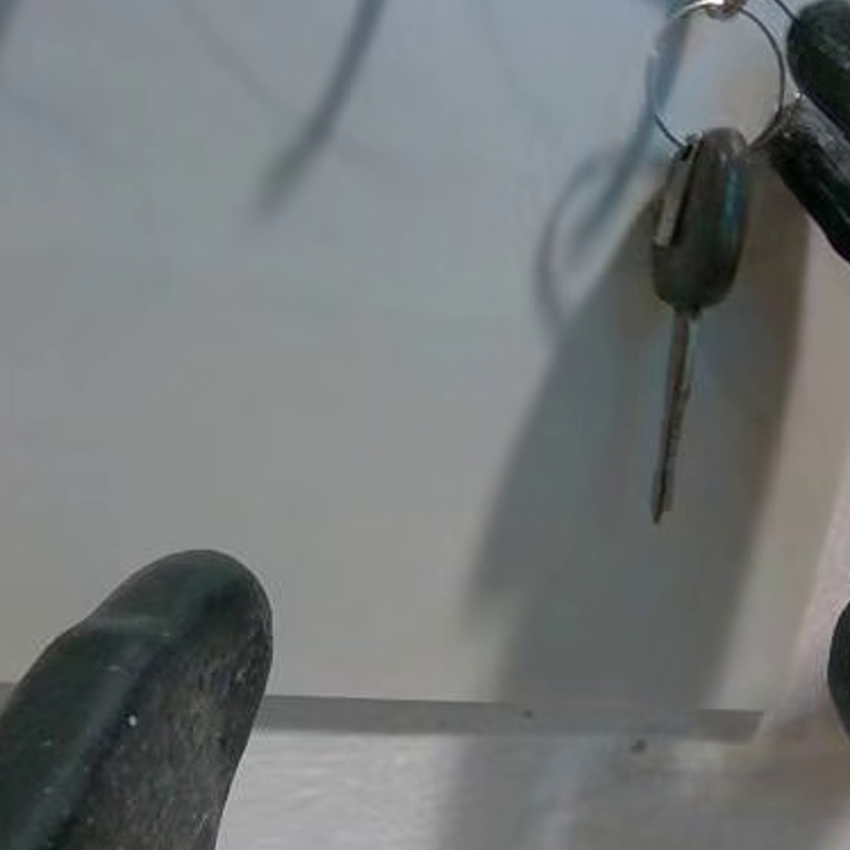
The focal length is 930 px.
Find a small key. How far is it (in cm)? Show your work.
Position in the image: (703, 196)
Endpoints: (661, 520), (713, 130)
Size in the image = √((713 - 661)² + (520 - 130)²) = 393 px
Actual size ≈ 8.7 cm
Depth = focal length × actual size / size in the image = 930 × 8.7 / 393 = 20.6 cm
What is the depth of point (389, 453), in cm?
20.6
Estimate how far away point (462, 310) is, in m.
0.198
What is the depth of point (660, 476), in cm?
21.9
